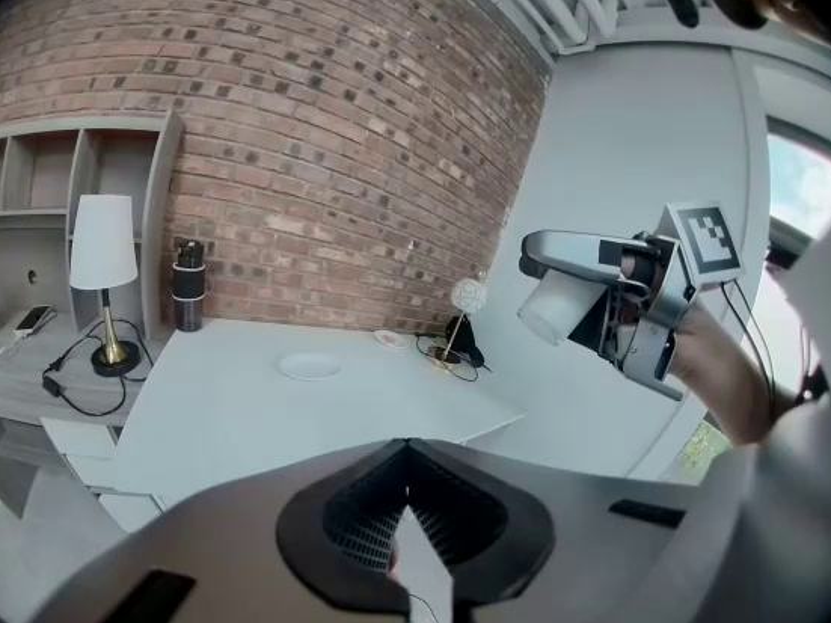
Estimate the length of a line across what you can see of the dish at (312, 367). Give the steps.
Real size ≈ 16.7 cm
Edges: (279, 365), (340, 365)
Apparent size = 340 - 279 = 61 px
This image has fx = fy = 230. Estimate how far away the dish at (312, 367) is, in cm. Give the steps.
Depth = focal length * real size / apparent size = 230 * 16.7 / 61 = 63.0 cm
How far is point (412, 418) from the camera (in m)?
0.553
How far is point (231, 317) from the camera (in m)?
0.671
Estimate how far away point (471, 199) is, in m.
0.933
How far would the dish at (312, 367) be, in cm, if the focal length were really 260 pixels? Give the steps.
Depth = focal length * real size / apparent size = 260 * 16.7 / 61 = 71.2 cm
